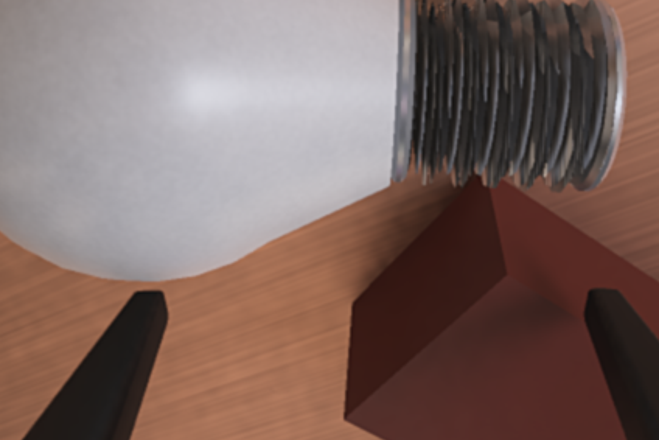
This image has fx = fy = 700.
how far to strafe and how far to raise or lower to aim at the bulb seen at [230, 76]
(in meters) Round it. -> left: 0.02 meters; up: 0.04 meters
Which way should the end effector shift to line up with the block seen at [526, 369], left or right? -> right
Does the robot need to move its hand up or down, as its camera sees things, to point at the block seen at [526, 369]? -> down
